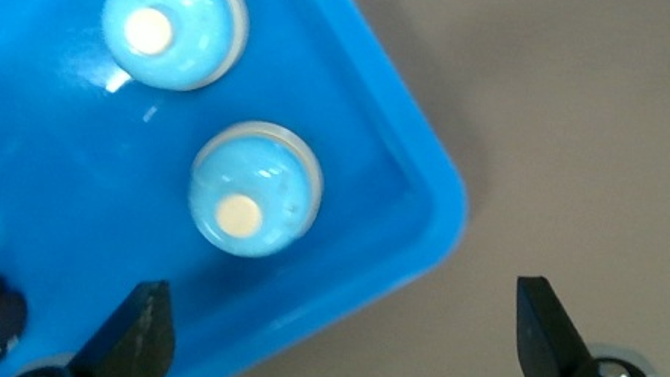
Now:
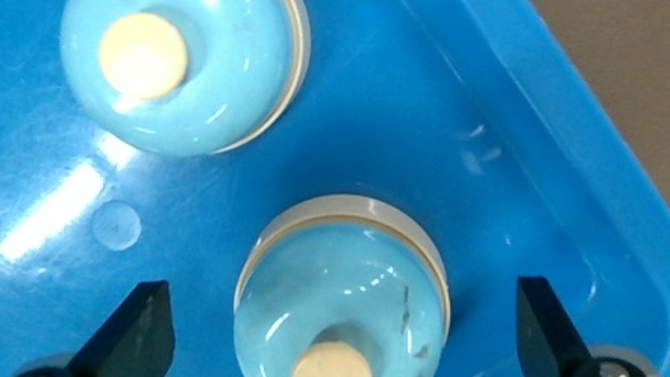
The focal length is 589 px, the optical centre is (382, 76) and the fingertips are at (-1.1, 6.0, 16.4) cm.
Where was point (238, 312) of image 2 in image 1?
[193, 176]
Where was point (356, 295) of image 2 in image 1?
[259, 175]
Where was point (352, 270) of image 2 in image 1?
[260, 162]
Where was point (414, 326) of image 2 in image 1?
[289, 194]
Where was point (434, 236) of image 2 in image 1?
[314, 150]
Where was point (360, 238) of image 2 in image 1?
[267, 146]
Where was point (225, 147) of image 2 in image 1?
[190, 87]
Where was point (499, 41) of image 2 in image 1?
[345, 40]
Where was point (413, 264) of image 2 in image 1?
[295, 162]
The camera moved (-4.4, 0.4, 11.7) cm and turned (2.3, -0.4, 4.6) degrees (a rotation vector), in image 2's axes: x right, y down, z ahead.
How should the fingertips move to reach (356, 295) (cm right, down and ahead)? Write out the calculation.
Same point in image 1: (259, 175)
Lens distortion: small
Corrected for the turn = (259, 175) rotated by (-2.3, 0.4, -4.6) degrees = (272, 209)
Shift in y = 209 - 295 = -86 px
Pixels from centre = 209 - 76 = 133 px
Depth = (focal length * move down - pixels from centre * move ahead) / shift = (589 * 0.4 - 133 * 11.7) / (-86) = (235.6 - 1556.1) / (-86) = -1320.5 / (-86) = 15.4 cm
Right of the camera = (x - centre x) * depth / focal length = (356 - 382) * 15.4 / 589 = -0.7 cm
Down from the camera = (y - centre y) * depth / focal length = (295 - 76) * 15.4 / 589 = 5.7 cm
From the fingertips = (right, down, depth) - fingertips = (-0.7, 5.7, 15.4) - (-1.1, 6.0, 16.4) = (0.4, -0.3, -1.0) cm
Would the fingertips close on that exact spot? yes
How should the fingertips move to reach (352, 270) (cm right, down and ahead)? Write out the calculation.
Same point in image 1: (260, 162)
Lens distortion: small
Corrected for the turn = (260, 162) rotated by (-2.3, 0.4, -4.6) degrees = (272, 196)
Shift in x = 272 - 352 = -80 px
Pixels from centre = 272 - 382 = -110 px
Depth = (focal length * move right - pixels from centre * move ahead) / shift = (589 * (-4.4) - (-110) * 11.7) / (-80) = (-2591.6 - (-1287)) / (-80) = -1304.6 / (-80) = 16.3 cm
Right of the camera = (x - centre x) * depth / focal length = (352 - 382) * 16.3 / 589 = -0.8 cm
Down from the camera = (y - centre y) * depth / focal length = (270 - 76) * 16.3 / 589 = 5.4 cm
From the fingertips = (right, down, depth) - fingertips = (-0.8, 5.4, 16.3) - (-1.1, 6.0, 16.4) = (0.3, -0.6, -0.1) cm
Would the fingertips close on that exact spot? yes
